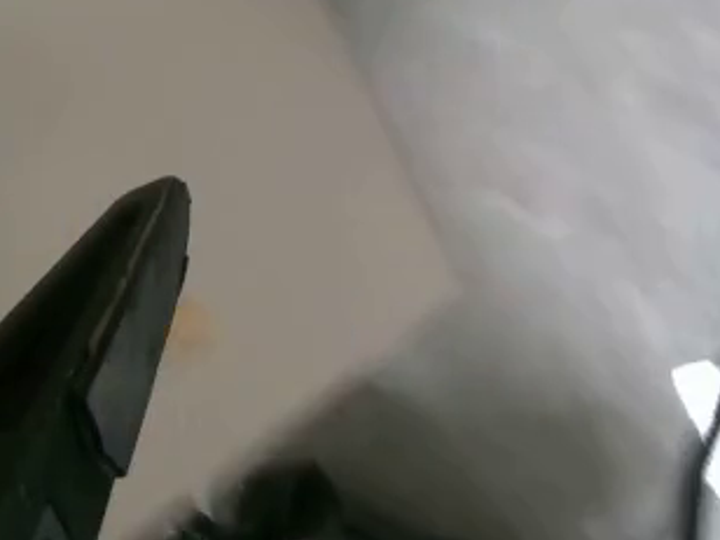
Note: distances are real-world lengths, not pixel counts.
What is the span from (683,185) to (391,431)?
35.5 cm

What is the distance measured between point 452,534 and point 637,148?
404 millimetres

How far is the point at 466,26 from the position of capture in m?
0.688

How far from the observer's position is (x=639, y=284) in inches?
26.22

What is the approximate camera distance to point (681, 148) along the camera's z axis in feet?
2.130

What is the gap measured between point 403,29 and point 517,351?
1.048ft

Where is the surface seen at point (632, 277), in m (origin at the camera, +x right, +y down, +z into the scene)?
(0.244, 0.007, 0.667)

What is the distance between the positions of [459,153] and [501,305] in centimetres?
14.6

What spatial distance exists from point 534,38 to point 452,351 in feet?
0.982

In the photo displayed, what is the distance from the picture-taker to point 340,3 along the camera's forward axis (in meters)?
0.719

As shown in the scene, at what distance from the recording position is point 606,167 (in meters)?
0.666

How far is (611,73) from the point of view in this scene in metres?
0.661

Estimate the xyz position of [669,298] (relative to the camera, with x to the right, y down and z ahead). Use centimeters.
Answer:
(27.5, 2.5, 66.0)

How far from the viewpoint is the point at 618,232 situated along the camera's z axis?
2.193 feet

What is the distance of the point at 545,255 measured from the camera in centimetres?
68.7

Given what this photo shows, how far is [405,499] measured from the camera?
2.462ft

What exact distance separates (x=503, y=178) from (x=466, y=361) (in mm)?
173

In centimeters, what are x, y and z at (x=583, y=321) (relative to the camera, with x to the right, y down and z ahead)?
(20.4, 4.7, 68.4)
